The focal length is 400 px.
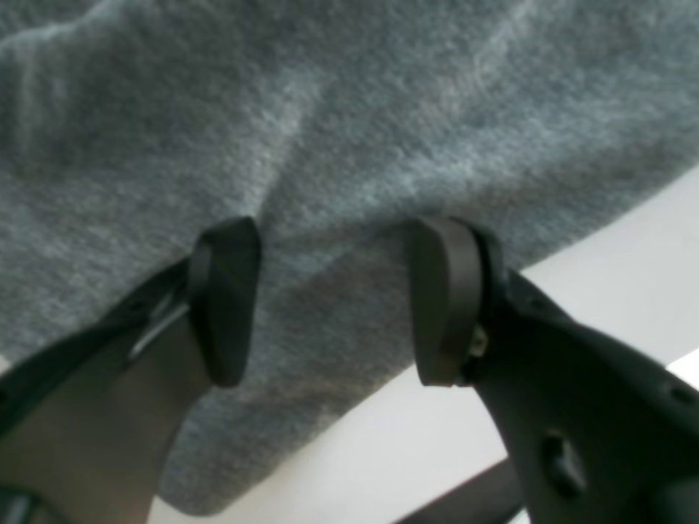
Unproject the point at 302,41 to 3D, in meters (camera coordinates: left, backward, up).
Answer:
(0.012, -0.100, 0.056)

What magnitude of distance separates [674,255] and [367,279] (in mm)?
102

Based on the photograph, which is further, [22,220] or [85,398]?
[22,220]

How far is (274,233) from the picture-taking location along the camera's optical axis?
11.1cm

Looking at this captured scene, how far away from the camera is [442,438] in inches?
5.52

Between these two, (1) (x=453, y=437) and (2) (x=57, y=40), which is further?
(1) (x=453, y=437)

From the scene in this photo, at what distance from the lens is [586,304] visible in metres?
0.134

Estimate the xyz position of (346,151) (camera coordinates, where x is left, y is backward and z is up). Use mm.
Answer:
(1, -106, 29)

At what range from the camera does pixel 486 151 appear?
0.105 m

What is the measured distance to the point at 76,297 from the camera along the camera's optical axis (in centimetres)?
11.5

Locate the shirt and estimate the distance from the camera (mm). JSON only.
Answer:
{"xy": [308, 132], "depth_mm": 106}

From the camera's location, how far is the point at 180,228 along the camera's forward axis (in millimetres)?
112

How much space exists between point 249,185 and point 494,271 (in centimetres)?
6.8

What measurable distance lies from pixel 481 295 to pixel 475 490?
4.10 inches

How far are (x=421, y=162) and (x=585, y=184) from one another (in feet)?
0.147

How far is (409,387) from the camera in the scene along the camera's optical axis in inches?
5.22

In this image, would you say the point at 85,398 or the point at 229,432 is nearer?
the point at 85,398

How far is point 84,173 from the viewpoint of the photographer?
10.9 centimetres
